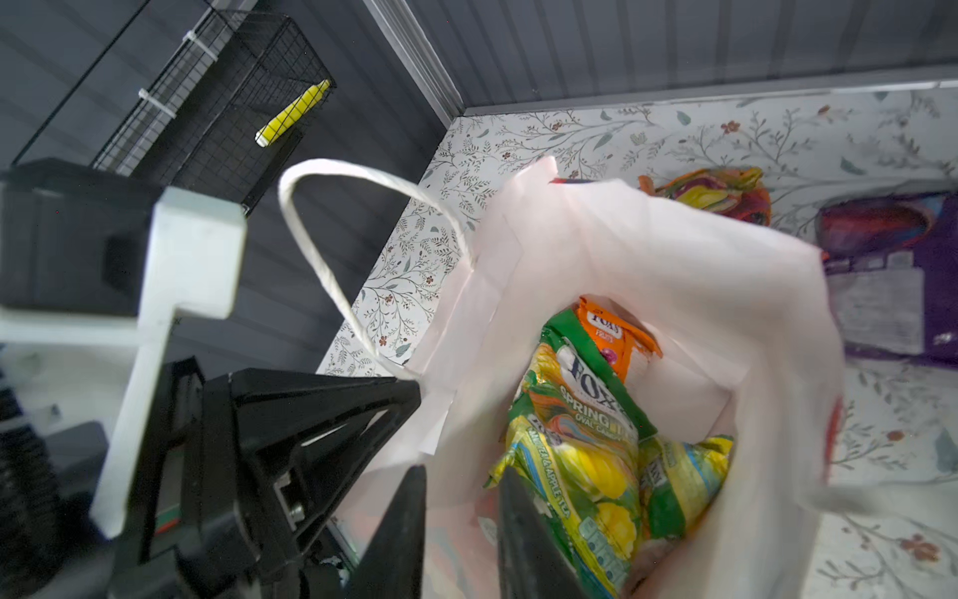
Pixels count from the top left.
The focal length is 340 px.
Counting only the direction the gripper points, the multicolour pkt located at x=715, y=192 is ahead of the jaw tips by 0.29 m.
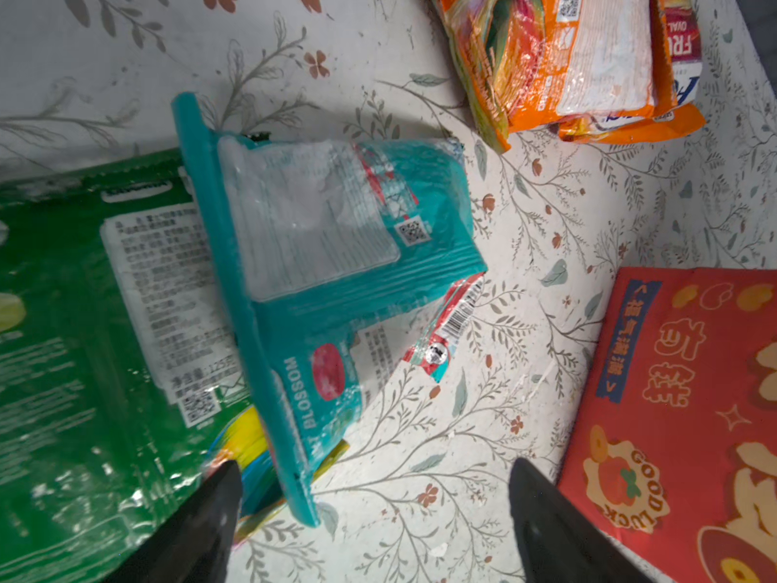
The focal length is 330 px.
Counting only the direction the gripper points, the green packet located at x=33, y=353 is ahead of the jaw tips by 0.02 m.
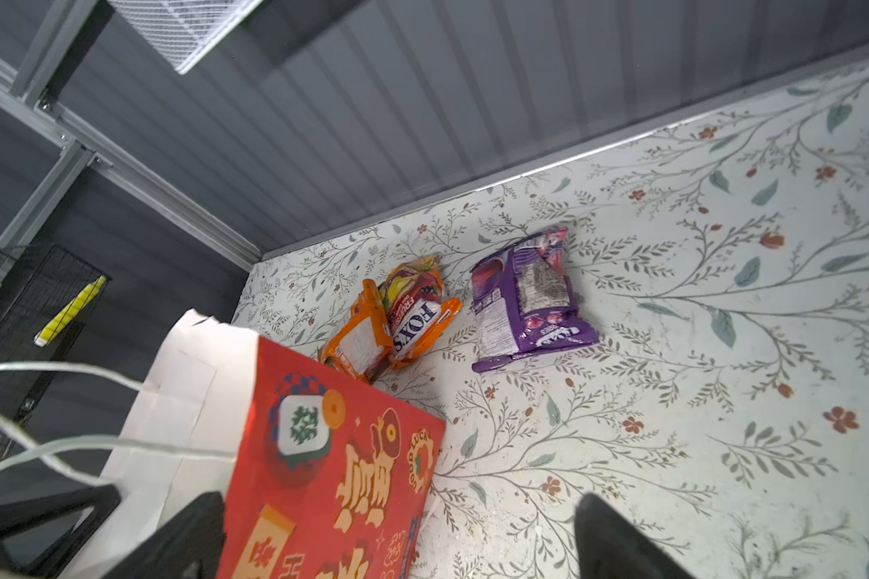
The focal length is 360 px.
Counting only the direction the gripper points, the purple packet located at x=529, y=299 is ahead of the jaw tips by 0.28 m.
